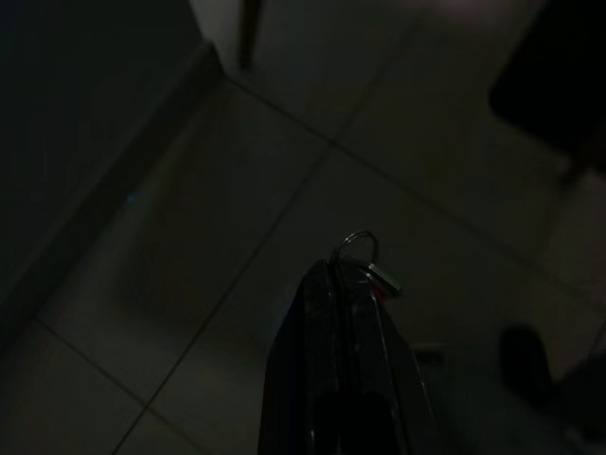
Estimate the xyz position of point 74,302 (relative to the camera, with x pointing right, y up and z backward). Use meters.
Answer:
(-0.447, -0.143, -0.734)

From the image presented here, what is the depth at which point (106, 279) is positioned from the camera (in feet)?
2.42

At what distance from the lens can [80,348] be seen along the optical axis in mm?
706

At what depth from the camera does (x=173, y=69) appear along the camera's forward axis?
61.0 cm

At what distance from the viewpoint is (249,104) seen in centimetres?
78.0

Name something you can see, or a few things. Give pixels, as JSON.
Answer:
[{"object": "metal key ring", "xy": [360, 246]}]

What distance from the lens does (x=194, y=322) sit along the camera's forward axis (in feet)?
2.24

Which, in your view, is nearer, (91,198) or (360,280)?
(360,280)

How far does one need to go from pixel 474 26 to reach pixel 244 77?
504 mm

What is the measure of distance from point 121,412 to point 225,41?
75.1 cm

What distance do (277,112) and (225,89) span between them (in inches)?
4.63

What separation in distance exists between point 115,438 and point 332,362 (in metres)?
0.74

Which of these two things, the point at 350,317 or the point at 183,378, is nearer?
the point at 350,317

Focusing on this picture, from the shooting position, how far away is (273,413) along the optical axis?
0.07 metres

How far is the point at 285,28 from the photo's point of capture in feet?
2.63

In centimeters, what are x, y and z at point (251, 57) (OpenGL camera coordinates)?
(-10.8, 36.2, -79.1)

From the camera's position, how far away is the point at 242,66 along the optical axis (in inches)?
30.90
